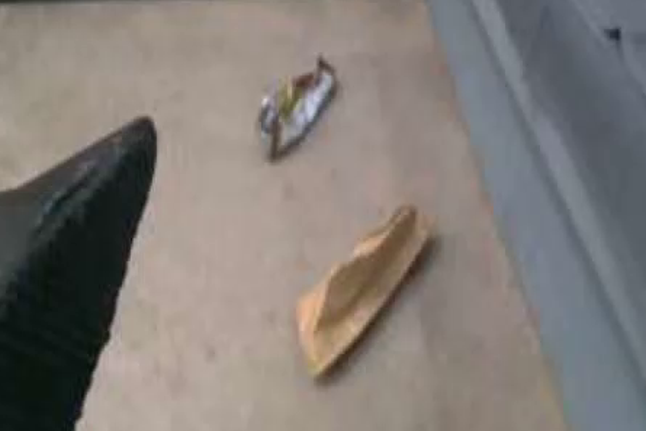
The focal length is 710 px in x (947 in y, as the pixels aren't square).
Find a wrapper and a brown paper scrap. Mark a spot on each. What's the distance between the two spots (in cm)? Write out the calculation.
Wrapper: at (295, 108), depth: about 103.5 cm
Brown paper scrap: at (362, 292), depth: about 74.8 cm
Difference across the image: about 19.0 cm
Depth difference = 103.5 - 74.8 = 28.7 cm
Total distance = sqrt(difference across the image^2 + depth difference^2) = sqrt(19.0^2 + 28.7^2) = 34.4 cm
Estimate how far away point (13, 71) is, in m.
1.119
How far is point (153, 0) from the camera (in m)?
1.318
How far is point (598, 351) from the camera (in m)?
0.553
